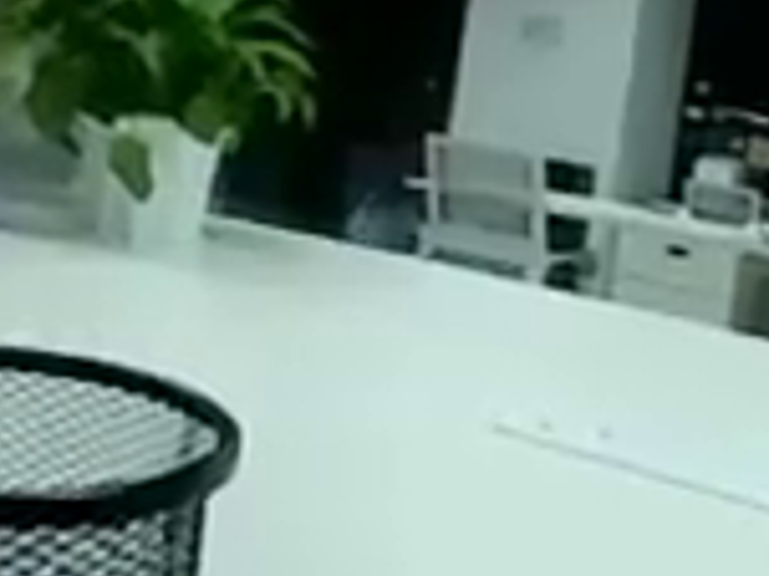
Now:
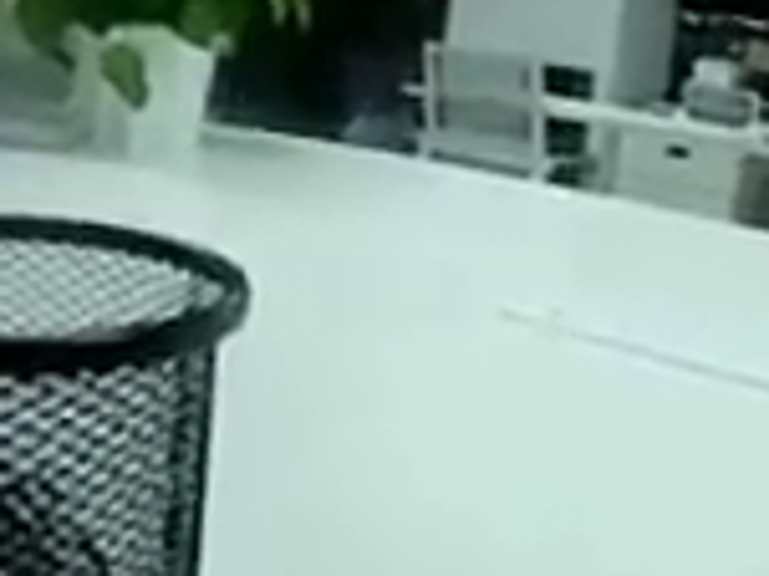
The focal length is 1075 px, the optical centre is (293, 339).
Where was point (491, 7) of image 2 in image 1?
[496, 100]
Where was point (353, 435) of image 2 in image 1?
[340, 551]
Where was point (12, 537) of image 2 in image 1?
out of view
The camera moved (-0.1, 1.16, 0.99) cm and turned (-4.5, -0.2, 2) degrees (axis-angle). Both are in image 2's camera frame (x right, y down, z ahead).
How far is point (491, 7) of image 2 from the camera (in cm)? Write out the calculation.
Match in image 1: (496, 100)
Lens distortion: too large to triangulate
Depth ≈ 576.5 cm
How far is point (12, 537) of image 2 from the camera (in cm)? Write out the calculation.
Match in image 1: out of view, so can't triangulate
Depth ≈ 15.2 cm
